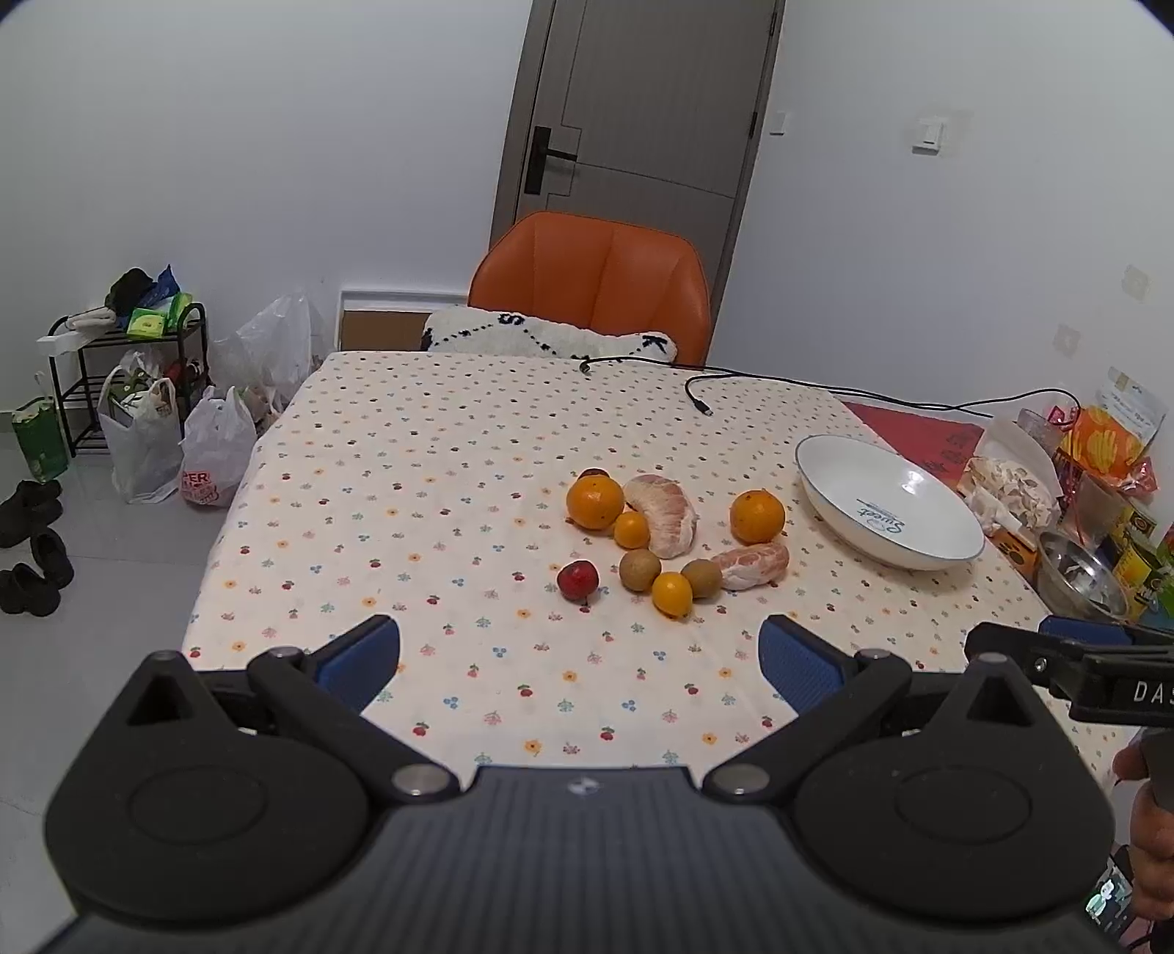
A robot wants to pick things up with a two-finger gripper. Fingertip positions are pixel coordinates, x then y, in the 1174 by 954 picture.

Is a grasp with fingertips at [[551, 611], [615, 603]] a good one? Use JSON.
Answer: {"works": false, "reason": "slips"}

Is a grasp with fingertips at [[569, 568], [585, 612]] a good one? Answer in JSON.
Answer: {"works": true}

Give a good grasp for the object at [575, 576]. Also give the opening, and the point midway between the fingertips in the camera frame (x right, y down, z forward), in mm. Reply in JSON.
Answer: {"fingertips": [[553, 561], [604, 620]], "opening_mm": 56, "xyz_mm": [-3, 59, 323]}

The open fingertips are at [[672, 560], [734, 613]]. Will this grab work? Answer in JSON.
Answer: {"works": true}

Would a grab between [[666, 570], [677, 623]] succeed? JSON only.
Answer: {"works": true}

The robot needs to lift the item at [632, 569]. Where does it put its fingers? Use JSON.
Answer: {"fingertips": [[604, 562], [732, 605]]}

